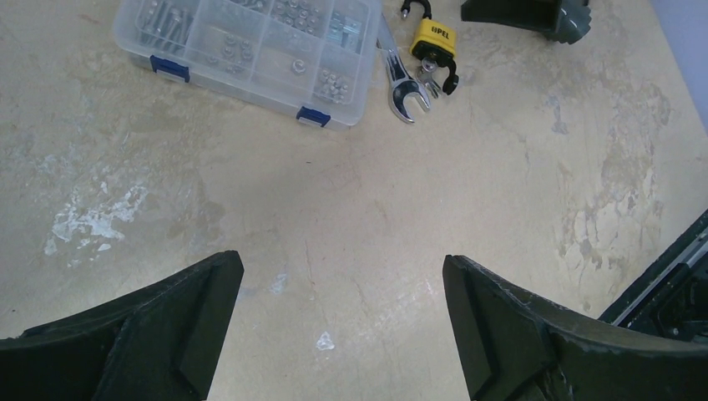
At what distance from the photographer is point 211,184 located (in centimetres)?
31.2

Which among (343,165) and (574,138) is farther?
(574,138)

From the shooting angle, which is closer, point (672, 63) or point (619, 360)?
point (619, 360)

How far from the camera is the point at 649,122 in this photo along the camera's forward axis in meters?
0.580

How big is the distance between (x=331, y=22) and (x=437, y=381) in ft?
1.219

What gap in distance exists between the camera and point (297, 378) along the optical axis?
31.8 centimetres

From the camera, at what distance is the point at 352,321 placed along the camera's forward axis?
0.344 meters

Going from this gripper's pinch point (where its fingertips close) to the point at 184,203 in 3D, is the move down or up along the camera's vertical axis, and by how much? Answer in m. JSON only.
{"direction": "up", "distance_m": 0.023}

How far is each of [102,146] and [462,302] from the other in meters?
0.300

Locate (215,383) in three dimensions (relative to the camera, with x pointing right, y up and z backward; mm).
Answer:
(-117, -148, -292)

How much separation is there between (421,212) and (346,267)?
10.4 cm

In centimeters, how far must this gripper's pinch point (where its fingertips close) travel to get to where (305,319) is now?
20.1

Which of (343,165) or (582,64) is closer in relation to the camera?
(343,165)

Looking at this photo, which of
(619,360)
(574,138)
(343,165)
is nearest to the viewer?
(619,360)

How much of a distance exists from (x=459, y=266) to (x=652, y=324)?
21.91 inches

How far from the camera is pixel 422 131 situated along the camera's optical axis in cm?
40.5

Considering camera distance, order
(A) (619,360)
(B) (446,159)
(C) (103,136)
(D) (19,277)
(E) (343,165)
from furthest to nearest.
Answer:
(B) (446,159) → (E) (343,165) → (C) (103,136) → (D) (19,277) → (A) (619,360)

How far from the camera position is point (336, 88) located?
0.326 meters

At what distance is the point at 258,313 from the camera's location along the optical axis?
31.3cm

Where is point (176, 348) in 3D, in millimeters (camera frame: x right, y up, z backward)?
(-51, -41, -99)

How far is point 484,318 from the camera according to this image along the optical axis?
10.3 cm

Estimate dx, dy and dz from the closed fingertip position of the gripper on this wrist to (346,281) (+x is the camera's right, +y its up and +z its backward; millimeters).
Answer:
(-5, -52, -199)

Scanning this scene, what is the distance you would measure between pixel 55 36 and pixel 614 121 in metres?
0.684

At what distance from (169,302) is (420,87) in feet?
1.204

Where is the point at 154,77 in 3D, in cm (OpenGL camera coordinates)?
(-17.5, 10.7, -30.6)

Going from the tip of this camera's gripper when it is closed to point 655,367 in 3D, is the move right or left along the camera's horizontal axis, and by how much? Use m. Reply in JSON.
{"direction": "right", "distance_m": 0.044}

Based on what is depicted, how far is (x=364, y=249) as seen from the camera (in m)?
0.359
